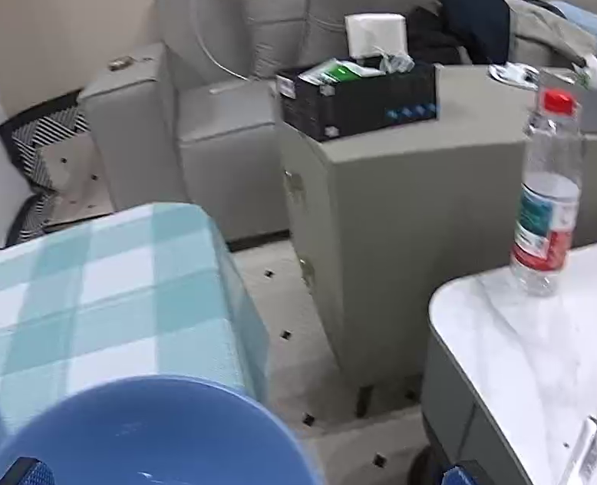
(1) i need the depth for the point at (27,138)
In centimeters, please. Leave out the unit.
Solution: 162.9
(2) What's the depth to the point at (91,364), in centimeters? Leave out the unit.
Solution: 34.5
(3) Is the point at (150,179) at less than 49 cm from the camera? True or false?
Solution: False.
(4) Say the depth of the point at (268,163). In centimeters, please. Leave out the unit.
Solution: 111.7
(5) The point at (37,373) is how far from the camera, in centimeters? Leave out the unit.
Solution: 34.2
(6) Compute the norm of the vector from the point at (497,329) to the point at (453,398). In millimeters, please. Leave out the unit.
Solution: 85
